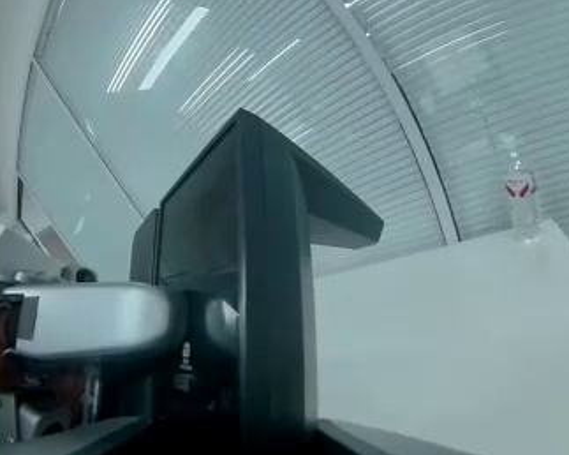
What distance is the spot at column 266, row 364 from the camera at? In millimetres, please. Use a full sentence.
The estimated depth of the spot at column 266, row 364 from the camera is 80 mm.

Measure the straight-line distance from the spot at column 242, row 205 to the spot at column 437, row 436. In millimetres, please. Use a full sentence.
Measured in 3D, the distance from the spot at column 242, row 205 to the spot at column 437, row 436 is 400 mm.

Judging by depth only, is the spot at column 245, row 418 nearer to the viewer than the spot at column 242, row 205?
yes

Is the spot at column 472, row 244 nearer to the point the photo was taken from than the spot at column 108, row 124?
yes

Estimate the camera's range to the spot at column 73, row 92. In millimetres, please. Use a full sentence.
In this image, the depth of the spot at column 73, row 92 is roughly 991 mm.

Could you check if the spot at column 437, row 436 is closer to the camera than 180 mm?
no

